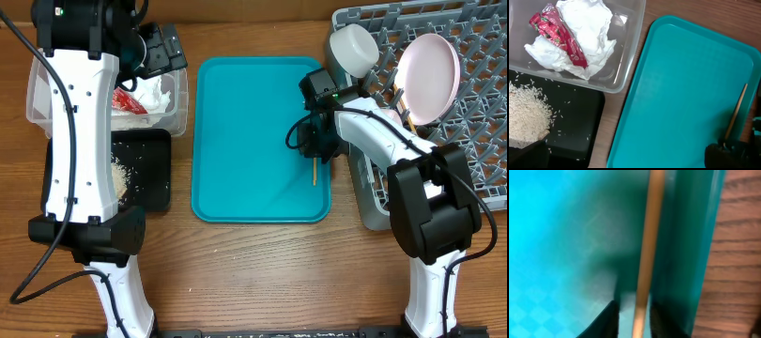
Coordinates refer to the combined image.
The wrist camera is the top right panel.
- In which lateral direction, left or right, does the white napkin near 586,25 sit relative to the gripper? Return JSON.
- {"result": "left"}
- In the left-right direction, how far is the black tray near 584,116 from the fingers? In centimeters, please. Return JSON. Positive means right.
- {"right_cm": -9.8}
- In the end effector's frame, what displacement reaches the red wrapper near 558,33? In centimeters, please. Return JSON. Positive means right and down and forward.
- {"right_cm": -13.8, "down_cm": -3.3, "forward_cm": 27.5}
- Compute the up-down displacement of the white napkin near 586,25 from the gripper's pointing axis in the gripper frame. In centimeters, please. Return JSON. Use signs: + is down.
- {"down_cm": -4.6}
- What forward distance along the gripper's pointing direction separates the fingertips from the black tray near 584,116? In centimeters, please. Return JSON.
- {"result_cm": 24.0}
